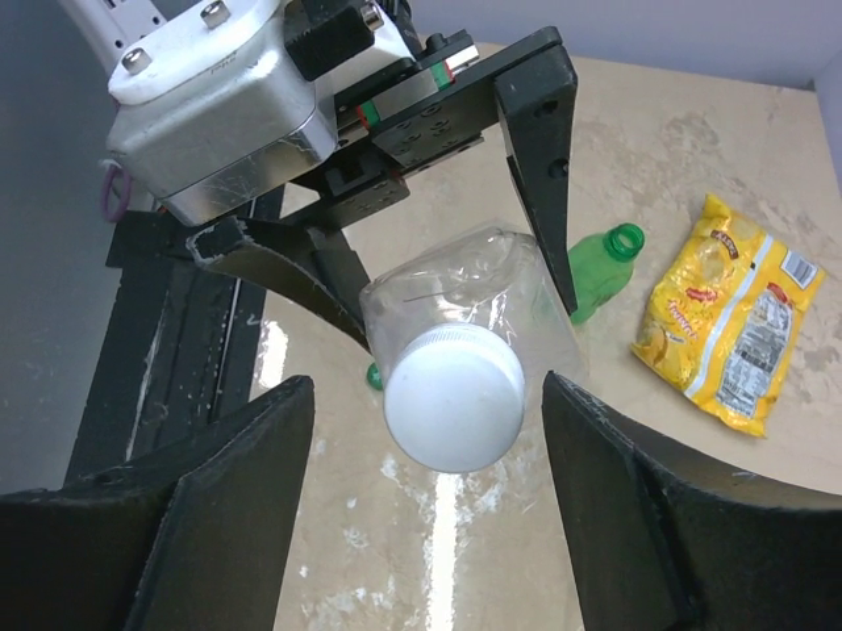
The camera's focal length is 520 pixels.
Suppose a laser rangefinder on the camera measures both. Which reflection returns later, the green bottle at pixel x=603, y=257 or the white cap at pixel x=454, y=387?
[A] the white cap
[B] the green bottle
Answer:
[B] the green bottle
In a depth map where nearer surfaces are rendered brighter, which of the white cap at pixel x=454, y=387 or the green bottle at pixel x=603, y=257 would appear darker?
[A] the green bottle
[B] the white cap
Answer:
[A] the green bottle
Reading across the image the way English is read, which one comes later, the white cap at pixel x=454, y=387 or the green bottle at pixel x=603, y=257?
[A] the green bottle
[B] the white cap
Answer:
[A] the green bottle
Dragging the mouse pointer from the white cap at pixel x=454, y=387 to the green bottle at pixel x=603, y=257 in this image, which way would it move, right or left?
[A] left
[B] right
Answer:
[B] right
